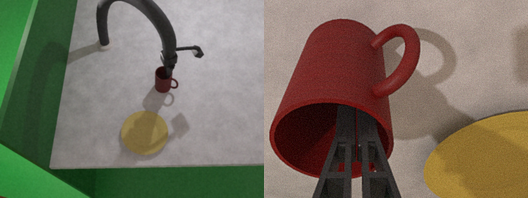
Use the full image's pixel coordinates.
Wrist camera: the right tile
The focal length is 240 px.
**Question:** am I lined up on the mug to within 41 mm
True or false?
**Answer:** true

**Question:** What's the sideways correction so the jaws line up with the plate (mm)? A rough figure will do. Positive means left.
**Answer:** -194

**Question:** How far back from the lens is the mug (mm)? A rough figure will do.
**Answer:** 144

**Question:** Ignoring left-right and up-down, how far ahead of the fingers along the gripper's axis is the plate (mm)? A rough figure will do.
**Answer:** 79

